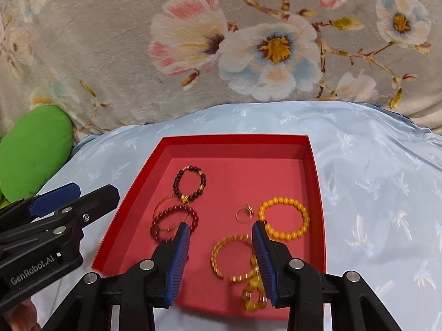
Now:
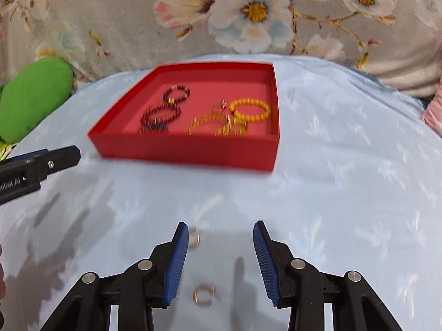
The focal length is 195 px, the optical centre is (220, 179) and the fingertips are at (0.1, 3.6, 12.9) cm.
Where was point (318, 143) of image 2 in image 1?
[361, 260]
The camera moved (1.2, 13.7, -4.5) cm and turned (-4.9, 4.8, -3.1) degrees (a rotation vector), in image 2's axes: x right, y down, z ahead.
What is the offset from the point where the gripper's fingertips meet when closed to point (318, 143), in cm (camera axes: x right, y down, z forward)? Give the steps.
In image 1: (361, 260)
Lens distortion: too large to triangulate
Estimated depth ~ 23.5 cm
Right of the camera ~ 13.1 cm
Down from the camera ~ -4.8 cm
Offset = (right, down, depth) - fingertips = (13.1, -4.8, 23.5) - (0.1, 3.6, 12.9) = (13.0, -8.4, 10.6) cm
Would the fingertips close on that exact spot? no
